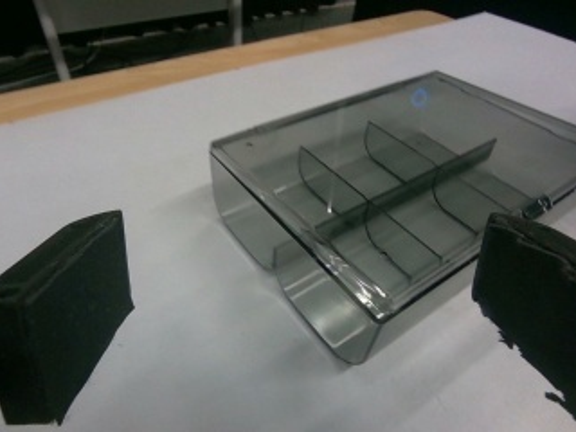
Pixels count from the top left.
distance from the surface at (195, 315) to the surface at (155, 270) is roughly 3.5 cm
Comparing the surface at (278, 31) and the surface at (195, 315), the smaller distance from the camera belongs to the surface at (195, 315).
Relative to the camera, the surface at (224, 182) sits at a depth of 20.0 cm.
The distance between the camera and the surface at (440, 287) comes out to 15.1 cm.
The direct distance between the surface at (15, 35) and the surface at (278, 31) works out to 133.8 cm.
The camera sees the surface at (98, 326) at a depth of 7.8 cm.
